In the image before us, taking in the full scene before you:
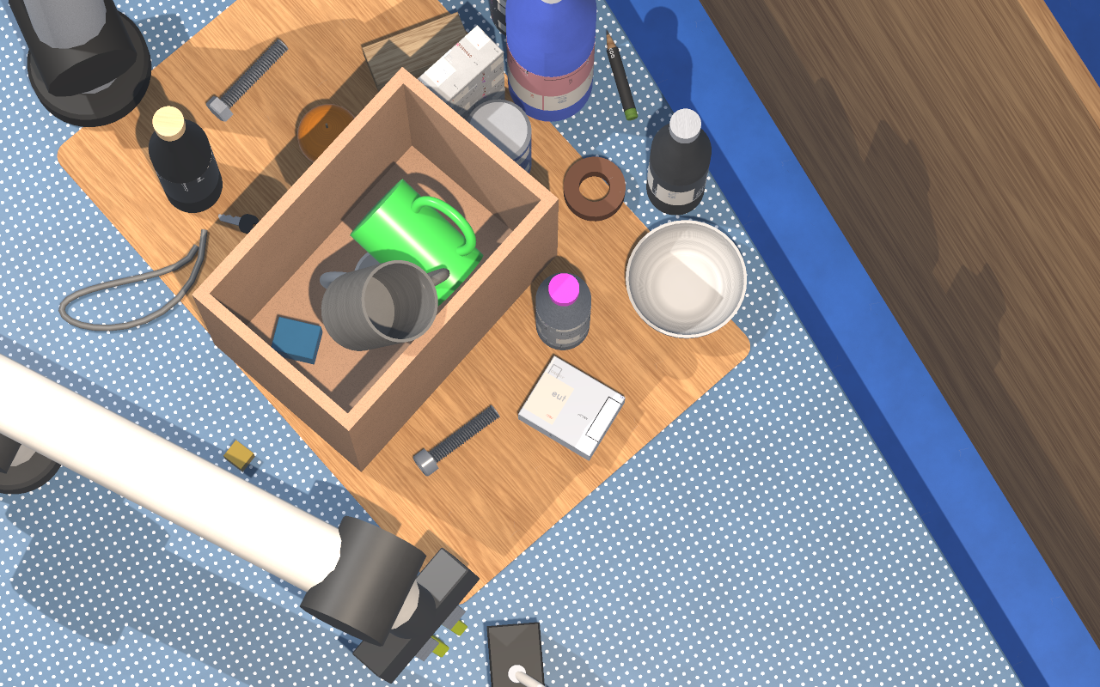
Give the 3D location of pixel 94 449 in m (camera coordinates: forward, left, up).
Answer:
(2.836, 0.401, -0.093)

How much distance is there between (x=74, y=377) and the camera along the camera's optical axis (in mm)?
3263

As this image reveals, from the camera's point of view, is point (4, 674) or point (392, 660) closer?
point (392, 660)

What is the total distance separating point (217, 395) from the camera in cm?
326.0

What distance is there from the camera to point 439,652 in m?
3.10

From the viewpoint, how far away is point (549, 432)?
322.2 cm

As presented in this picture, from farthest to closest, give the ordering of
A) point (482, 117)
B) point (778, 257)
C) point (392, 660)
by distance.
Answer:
point (778, 257)
point (482, 117)
point (392, 660)

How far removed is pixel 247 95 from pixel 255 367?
32.3 cm

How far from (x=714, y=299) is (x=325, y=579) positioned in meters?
0.63

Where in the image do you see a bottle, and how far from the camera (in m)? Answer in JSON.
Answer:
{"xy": [563, 311], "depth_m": 3.144}

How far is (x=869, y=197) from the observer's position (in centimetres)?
377.2

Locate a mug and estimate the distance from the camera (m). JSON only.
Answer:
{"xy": [419, 235], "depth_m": 3.114}

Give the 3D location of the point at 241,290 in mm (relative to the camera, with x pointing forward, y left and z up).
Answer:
(3149, 302, 52)

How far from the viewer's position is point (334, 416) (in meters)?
3.03

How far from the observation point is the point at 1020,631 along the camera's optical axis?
12.778 ft

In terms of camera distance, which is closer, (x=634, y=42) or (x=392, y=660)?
(x=392, y=660)

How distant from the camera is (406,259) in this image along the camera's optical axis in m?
3.12

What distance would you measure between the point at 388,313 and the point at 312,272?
182mm

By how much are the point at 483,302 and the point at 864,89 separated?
24.18 inches
